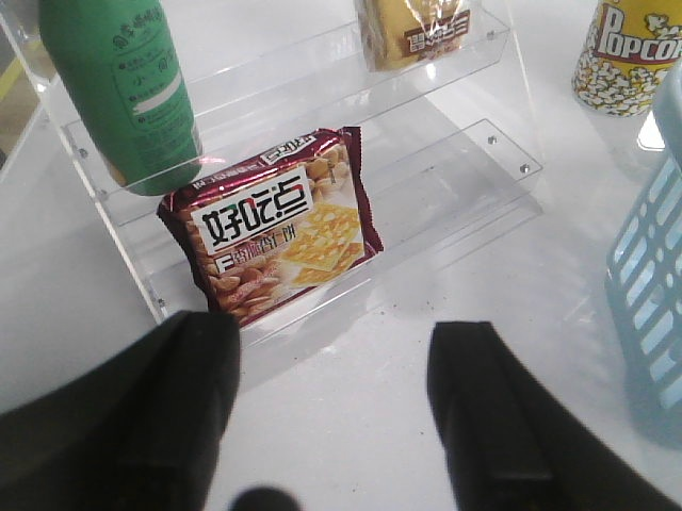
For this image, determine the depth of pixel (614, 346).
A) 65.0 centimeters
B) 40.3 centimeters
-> B) 40.3 centimeters
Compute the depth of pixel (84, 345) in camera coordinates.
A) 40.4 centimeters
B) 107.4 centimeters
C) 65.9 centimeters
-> A) 40.4 centimeters
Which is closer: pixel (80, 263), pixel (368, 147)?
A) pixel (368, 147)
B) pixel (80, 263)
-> B) pixel (80, 263)
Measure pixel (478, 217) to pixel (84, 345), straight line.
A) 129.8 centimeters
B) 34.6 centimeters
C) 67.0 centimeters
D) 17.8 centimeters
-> B) 34.6 centimeters
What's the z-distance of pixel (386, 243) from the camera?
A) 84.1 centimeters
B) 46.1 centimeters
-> B) 46.1 centimeters
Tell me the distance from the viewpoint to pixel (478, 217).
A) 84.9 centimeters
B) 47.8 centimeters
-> B) 47.8 centimeters
